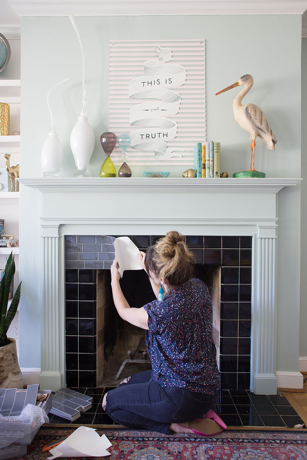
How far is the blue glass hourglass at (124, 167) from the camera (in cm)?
196.9
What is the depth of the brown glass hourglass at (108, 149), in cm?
196.0
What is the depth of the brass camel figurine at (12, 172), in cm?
235.0
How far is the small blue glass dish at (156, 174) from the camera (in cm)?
192.8
